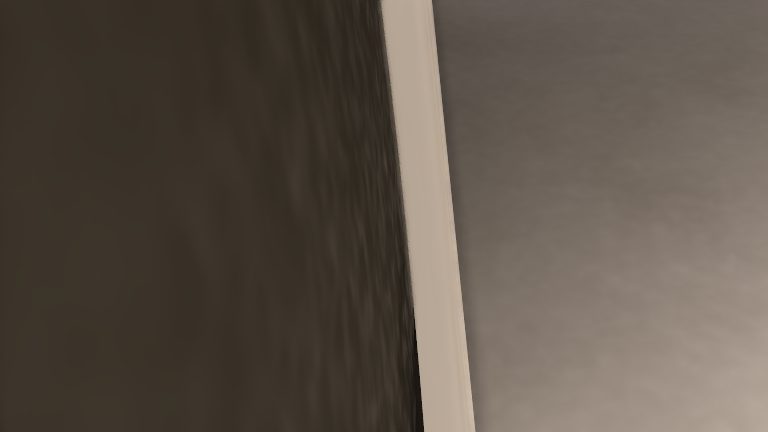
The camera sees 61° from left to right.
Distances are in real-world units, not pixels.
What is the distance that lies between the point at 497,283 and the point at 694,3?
64.59 inches

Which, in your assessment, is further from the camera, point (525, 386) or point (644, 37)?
point (644, 37)

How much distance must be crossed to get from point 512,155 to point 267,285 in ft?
5.46

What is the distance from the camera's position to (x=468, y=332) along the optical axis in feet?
5.00

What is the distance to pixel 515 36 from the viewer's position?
2.56 metres

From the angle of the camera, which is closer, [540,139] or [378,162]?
[378,162]

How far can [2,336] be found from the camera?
0.17 m

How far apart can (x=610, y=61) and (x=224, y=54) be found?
85.96 inches

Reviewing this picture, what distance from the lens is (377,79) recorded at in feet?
4.22

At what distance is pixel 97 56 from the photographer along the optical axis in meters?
0.24

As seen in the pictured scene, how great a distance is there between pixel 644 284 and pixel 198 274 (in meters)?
1.44

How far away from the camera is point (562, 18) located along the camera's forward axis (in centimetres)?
261.5

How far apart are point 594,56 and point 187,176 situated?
7.513 ft

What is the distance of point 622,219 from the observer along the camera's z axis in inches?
67.90

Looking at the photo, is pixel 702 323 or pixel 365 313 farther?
pixel 702 323

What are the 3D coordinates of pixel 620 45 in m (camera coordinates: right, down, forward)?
(0.861, -0.620, 2.392)

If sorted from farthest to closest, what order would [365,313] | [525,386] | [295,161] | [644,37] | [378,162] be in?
[644,37], [525,386], [378,162], [365,313], [295,161]

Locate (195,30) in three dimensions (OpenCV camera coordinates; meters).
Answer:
(-0.097, -0.095, 0.337)

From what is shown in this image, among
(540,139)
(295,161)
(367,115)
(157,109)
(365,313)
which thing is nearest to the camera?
(157,109)

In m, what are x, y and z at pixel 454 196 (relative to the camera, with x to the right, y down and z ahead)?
(0.203, -0.056, 1.894)

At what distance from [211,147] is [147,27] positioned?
7.7cm

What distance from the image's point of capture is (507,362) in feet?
4.74

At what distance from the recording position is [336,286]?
64.6 cm
